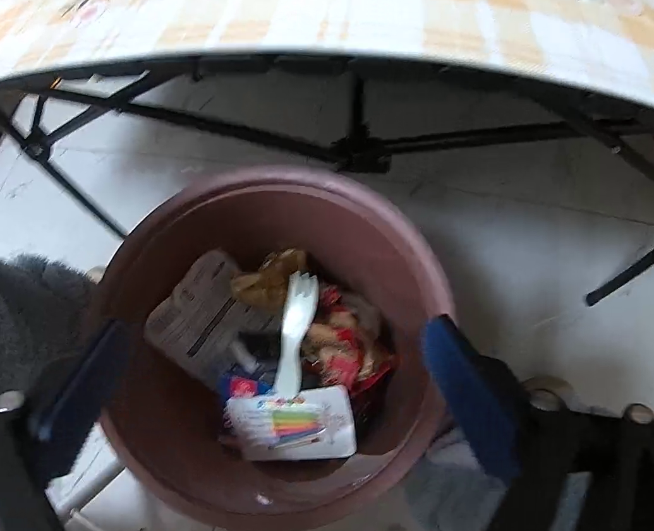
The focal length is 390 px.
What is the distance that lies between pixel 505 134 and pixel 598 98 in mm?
169

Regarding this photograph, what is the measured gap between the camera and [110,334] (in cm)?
9.4

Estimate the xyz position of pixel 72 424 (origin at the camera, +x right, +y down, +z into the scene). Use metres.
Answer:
(-0.057, 0.040, 0.071)

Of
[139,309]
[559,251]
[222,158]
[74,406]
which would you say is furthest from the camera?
[222,158]

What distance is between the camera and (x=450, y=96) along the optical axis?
2.276 feet

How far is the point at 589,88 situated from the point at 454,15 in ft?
0.194

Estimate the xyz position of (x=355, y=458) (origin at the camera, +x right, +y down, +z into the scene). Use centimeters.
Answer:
(2.9, 16.9, 31.0)

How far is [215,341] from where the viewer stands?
14.27 inches

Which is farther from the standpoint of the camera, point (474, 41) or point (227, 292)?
point (227, 292)

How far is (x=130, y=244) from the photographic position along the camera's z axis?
0.898 ft

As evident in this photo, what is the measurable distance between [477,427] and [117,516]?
0.710 m

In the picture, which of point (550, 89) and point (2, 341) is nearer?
point (550, 89)

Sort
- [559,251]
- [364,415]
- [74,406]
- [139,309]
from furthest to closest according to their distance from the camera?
[559,251] > [364,415] > [139,309] > [74,406]

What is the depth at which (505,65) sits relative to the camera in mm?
111

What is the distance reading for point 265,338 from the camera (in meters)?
0.362

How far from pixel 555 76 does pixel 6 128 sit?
506 millimetres

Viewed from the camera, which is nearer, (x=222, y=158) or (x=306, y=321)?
(x=306, y=321)

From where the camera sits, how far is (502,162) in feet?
2.126

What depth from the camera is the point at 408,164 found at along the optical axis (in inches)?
26.06

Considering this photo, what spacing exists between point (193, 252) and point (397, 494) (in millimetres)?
436

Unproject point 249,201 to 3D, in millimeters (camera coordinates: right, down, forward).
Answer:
(-61, -51, 303)

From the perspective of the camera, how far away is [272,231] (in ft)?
1.145

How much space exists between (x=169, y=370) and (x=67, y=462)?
0.291 meters
